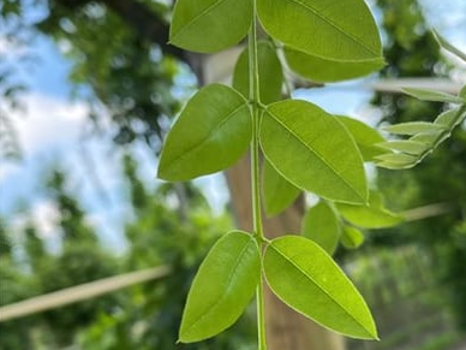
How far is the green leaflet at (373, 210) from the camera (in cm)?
26.9
